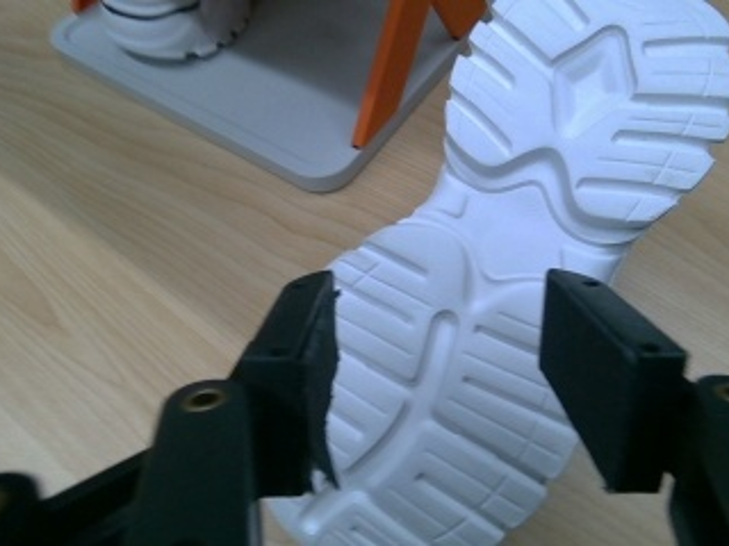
The range from the camera to the spot at pixel x=686, y=333 is 22.3 cm.
The spot at pixel x=588, y=108 is at a depth of 15.1 cm.
Between the spot at pixel x=718, y=299 and the spot at pixel x=454, y=487, the one that comes first in depth is the spot at pixel x=454, y=487.
